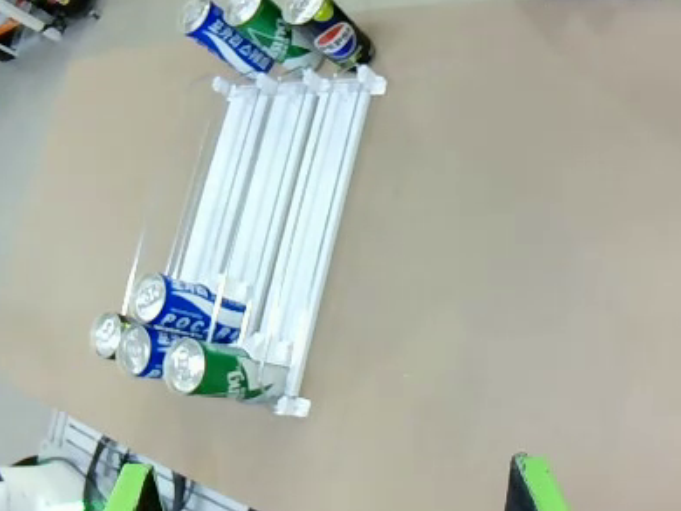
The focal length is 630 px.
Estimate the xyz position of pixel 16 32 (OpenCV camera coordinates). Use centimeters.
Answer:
(-195.6, -136.2, 334.2)

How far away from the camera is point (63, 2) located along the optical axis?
273.1cm

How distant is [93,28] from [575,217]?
9.502ft

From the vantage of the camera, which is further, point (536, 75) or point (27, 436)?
point (27, 436)

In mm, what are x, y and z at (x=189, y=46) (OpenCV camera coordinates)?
(-228, -317, 908)

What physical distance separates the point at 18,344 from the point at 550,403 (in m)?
0.859

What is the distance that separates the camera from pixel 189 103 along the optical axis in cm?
86.7

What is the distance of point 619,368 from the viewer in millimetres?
494

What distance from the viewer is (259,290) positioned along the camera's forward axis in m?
0.707

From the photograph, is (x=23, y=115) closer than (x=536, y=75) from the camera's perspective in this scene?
No

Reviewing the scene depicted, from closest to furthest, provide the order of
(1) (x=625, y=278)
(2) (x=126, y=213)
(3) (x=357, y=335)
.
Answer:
(1) (x=625, y=278) → (3) (x=357, y=335) → (2) (x=126, y=213)

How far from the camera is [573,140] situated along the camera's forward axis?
0.562 meters

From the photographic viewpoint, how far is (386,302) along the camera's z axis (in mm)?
627

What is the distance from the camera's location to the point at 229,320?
67.7cm

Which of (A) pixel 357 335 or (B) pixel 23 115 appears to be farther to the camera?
(B) pixel 23 115

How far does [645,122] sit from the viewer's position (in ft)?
1.732

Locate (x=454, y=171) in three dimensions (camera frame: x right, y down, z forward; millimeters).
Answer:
(113, -83, 621)

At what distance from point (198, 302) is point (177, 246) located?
19.4 centimetres

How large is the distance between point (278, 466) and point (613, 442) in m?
0.344

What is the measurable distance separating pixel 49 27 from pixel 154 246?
266.3cm

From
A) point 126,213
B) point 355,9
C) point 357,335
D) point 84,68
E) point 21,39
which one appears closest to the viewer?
point 357,335

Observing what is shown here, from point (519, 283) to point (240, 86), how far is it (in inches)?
17.73

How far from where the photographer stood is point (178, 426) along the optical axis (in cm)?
73.5
